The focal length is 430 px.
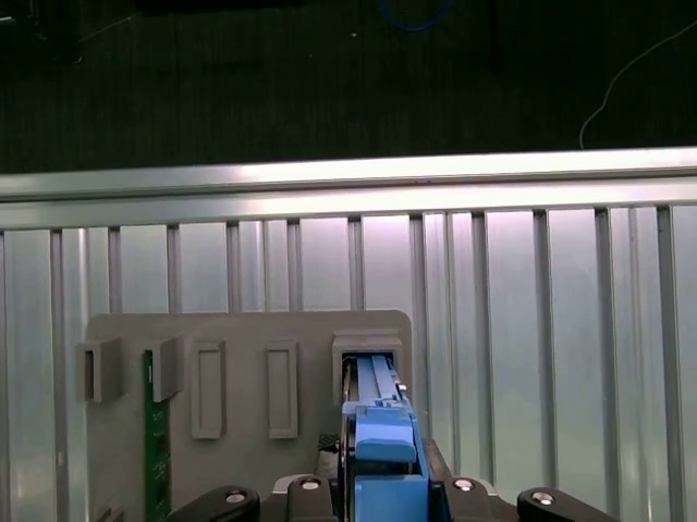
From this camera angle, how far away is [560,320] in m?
0.276

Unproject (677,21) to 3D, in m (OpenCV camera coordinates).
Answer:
(0.804, -0.600, 1.045)

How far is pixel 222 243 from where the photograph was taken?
0.279 meters

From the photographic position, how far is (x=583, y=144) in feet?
3.382

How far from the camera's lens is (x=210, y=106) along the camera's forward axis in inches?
41.23

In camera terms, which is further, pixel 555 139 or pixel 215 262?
pixel 555 139

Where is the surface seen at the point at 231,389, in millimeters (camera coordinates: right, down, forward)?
(-74, 78, 269)

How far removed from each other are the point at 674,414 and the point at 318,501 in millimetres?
282

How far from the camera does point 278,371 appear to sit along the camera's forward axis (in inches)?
10.33

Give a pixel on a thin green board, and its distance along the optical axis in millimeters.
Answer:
[154,435], 256 millimeters

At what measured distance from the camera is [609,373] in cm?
27.5

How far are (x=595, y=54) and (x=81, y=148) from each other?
1285 mm

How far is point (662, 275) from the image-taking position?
0.275 meters

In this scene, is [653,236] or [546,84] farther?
[546,84]

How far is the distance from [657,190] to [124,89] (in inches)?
45.13

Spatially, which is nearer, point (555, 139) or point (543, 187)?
point (543, 187)

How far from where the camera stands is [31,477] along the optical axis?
0.280 metres

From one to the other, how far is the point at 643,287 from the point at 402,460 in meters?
0.238

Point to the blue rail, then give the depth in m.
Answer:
(381, 435), 0.122 m
